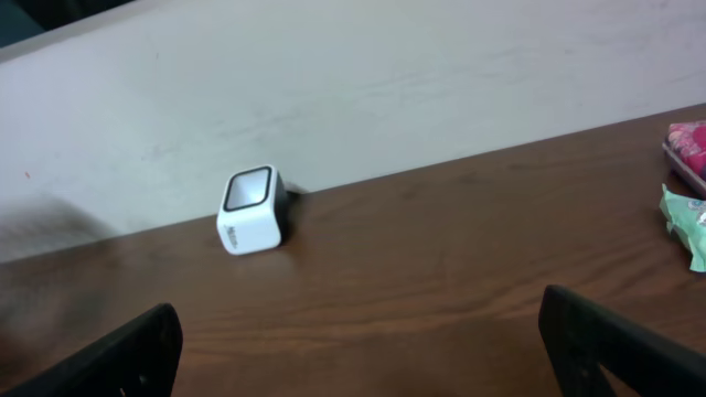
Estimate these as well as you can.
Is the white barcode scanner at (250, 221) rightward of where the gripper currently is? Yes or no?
No
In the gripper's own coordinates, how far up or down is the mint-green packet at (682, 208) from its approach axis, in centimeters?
6.6 cm down
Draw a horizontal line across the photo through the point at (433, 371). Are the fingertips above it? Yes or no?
Yes
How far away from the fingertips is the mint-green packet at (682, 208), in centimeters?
About 36.1 cm
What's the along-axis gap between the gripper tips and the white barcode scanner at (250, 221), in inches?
About 14.2 in
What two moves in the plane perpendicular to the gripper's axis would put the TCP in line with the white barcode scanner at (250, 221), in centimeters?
13.8 cm to the left, then 16.3 cm down
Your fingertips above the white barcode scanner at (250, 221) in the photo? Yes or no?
No
